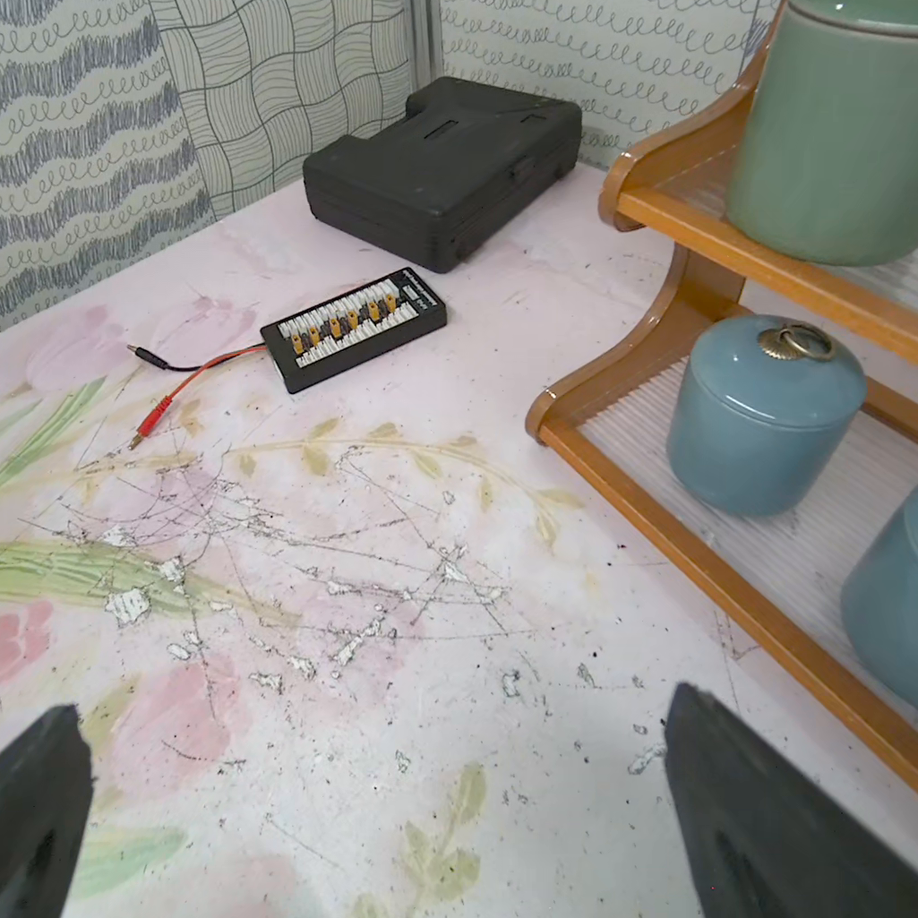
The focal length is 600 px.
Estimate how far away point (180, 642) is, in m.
0.345
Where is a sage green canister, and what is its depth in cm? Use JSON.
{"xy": [903, 49], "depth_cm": 19.7}
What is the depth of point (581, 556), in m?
0.347
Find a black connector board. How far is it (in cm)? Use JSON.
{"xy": [383, 314], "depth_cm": 49.0}
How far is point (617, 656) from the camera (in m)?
0.308
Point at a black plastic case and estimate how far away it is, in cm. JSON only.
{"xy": [424, 187], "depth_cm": 52.5}
